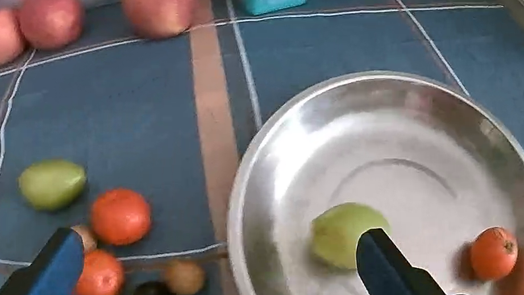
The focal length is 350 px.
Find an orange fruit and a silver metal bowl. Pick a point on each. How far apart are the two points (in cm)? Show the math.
Orange fruit: pixel (120, 215), depth ≈ 21.1 cm
Silver metal bowl: pixel (394, 142), depth ≈ 24.9 cm
Gap across the image ≈ 20.6 cm
Depth gap = 24.9 - 21.1 = 3.8 cm
Straight-line distance = √(gap across the image² + depth gap²) = √(20.6² + 3.8²) = 20.9 cm
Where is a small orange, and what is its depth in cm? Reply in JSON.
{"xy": [492, 253], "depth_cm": 16.4}
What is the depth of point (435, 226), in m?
0.21
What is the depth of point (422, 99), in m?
0.24
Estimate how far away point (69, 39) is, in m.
0.35
